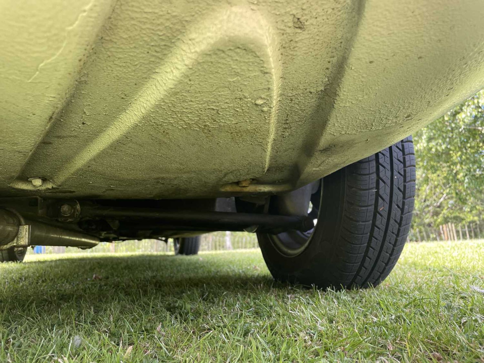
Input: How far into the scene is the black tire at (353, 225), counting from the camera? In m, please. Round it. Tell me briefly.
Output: Maybe 1.4 metres.
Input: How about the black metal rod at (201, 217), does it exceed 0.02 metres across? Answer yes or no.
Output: yes
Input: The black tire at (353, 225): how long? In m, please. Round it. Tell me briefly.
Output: Roughly 0.5 metres at its longest.
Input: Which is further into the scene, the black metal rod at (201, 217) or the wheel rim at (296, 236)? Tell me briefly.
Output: Looks like the wheel rim.
